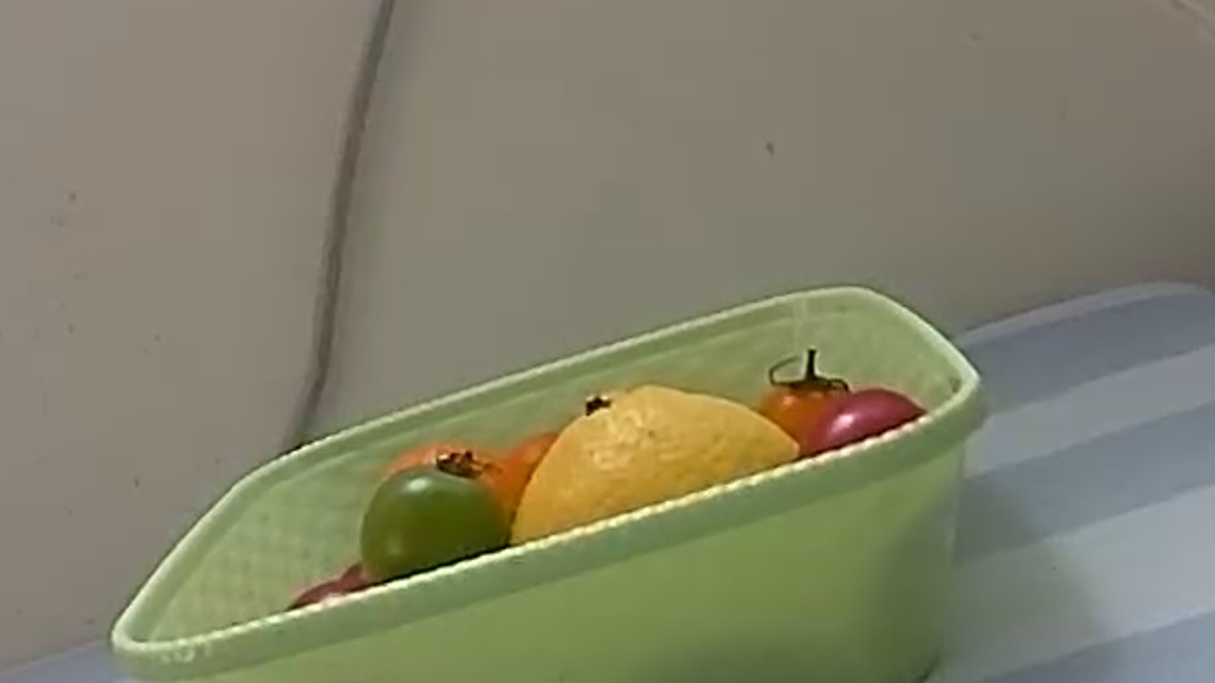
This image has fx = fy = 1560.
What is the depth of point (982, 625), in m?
0.307
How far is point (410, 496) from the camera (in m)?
0.313
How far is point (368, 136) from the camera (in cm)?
52.1
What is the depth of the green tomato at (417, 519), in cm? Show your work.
True size: about 2.8 cm
Endpoints: (363, 536), (495, 497)
Size in the image = sqrt((495 - 363)^2 + (536 - 497)^2) = 138 px
Depth = focal length * true size / size in the image = 1560 * 2.8 / 138 = 31.7 cm
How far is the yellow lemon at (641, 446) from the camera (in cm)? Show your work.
True size: about 4.7 cm
Endpoints: (526, 482), (757, 411)
Size in the image = sqrt((757 - 526)^2 + (482 - 411)^2) = 242 px
Depth = focal length * true size / size in the image = 1560 * 4.7 / 242 = 30.3 cm
